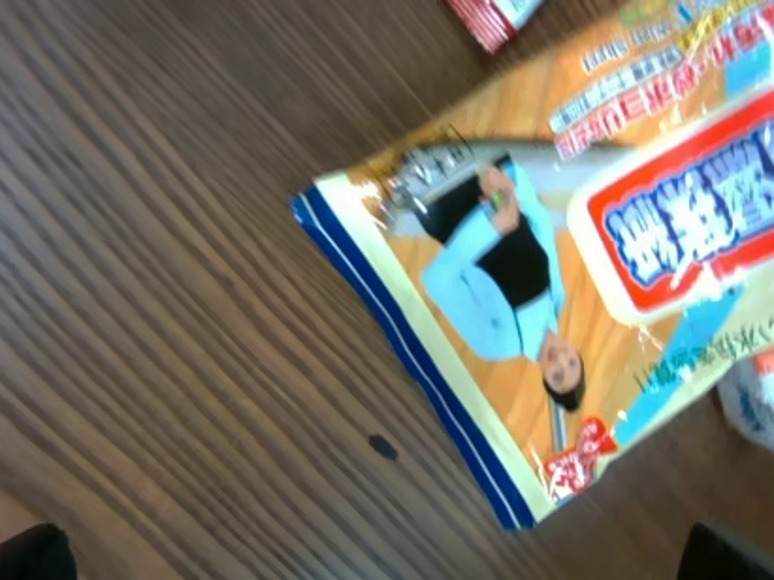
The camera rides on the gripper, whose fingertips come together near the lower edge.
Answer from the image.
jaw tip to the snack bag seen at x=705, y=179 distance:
0.150 meters
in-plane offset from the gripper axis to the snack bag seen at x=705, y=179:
right: 0.096 meters / up: 0.036 meters
